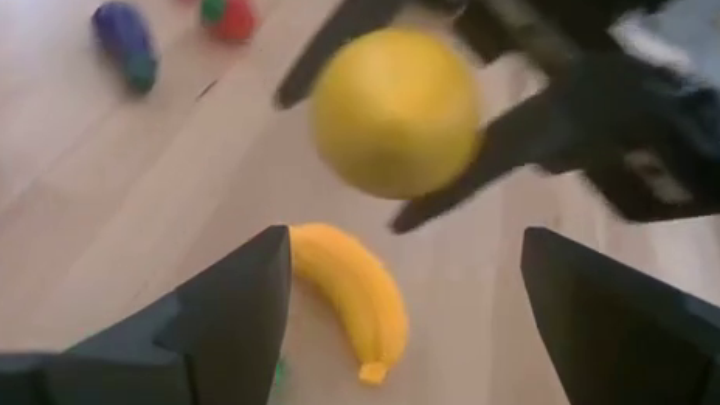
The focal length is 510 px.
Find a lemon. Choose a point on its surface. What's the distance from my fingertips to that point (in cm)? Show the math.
Where the fingertips would meet: at (397, 254), depth ≈ 10.9 cm
Lemon: at (394, 110), depth ≈ 11.3 cm
Forward = object depth − fingertip depth = 11.3 − 10.9 = 0.4 cm
Right of the fingertips ≈ 0.0 cm
Down from the fingertips ≈ -3.2 cm
Straight-line distance = √(forward² + right² + down²) = √(0.4² + 0.0² + (-3.2)²) = 3.2 cm
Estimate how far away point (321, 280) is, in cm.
27.7
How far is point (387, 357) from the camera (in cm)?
25.9
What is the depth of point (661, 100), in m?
0.15
